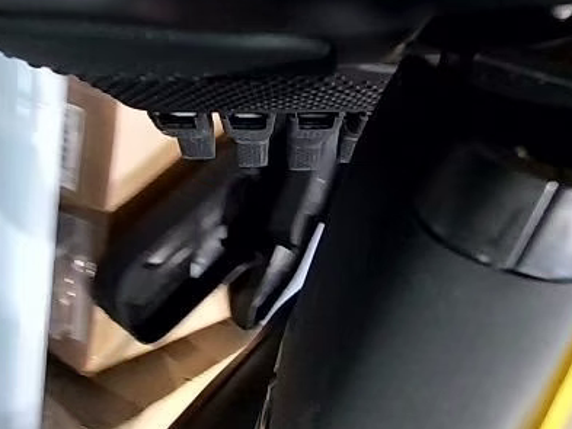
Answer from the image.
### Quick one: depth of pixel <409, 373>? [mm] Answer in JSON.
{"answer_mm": 67}

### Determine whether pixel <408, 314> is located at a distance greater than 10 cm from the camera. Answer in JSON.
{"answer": false}

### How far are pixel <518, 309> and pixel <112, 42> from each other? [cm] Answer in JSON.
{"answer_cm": 6.6}

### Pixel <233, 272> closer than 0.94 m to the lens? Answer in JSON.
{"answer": true}

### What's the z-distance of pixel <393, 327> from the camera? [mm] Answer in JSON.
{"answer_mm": 65}

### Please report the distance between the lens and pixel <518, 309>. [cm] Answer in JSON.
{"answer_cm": 5.9}

